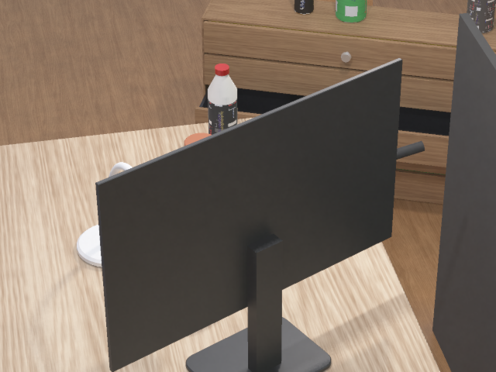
Say which is more distant from the camera: the bottle at <222, 101> or the monitor at <248, 225>. the bottle
How far is the surface at <231, 359> from where the picture was taken? 8.8 ft
In this photo, does the surface at <171, 370> lie less than 5.1 ft from the point the shot was taken from? no
Now find how far the bottle at <222, 101> is from the surface at <298, 371>. 2.4 ft
Say which is nearer to the lens: the surface at <283, 111> or the surface at <94, 242>. the surface at <283, 111>
Would you say the surface at <298, 371> or the surface at <223, 114> is farther from the camera? the surface at <223, 114>
what depth is the surface at <277, 316> at 8.5 ft
